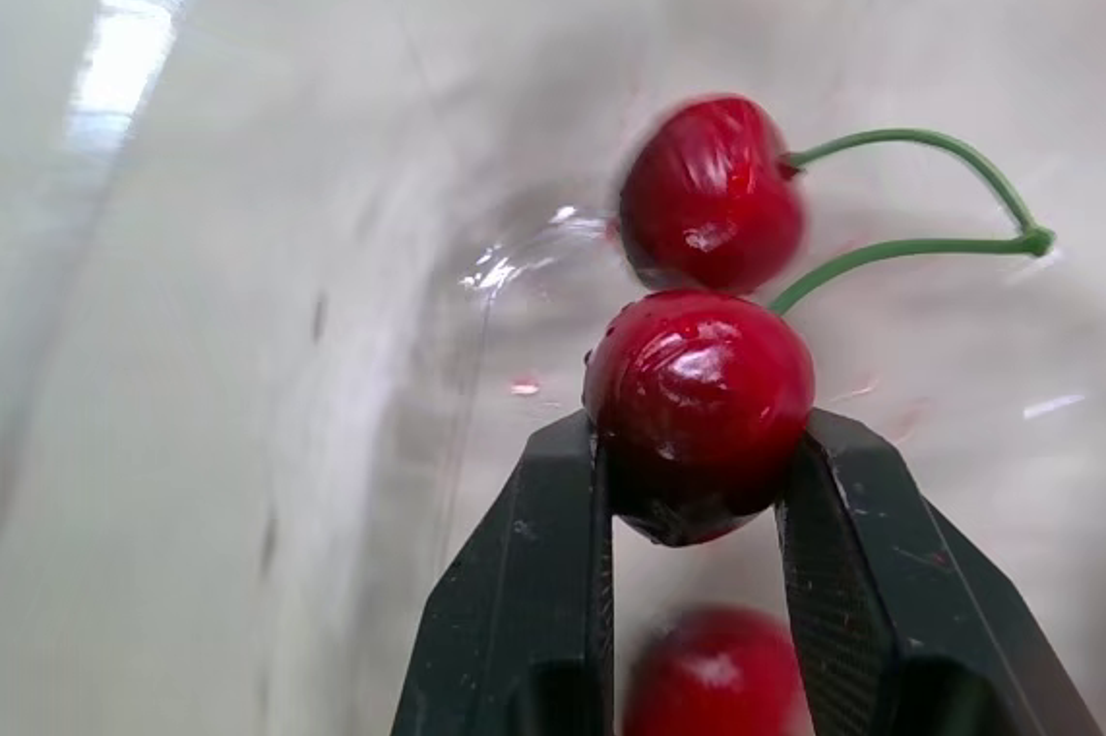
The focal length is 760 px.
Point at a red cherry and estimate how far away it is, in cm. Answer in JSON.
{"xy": [711, 217], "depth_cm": 11.4}
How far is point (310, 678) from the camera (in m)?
0.13
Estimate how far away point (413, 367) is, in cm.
14.9
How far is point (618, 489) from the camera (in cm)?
8.6
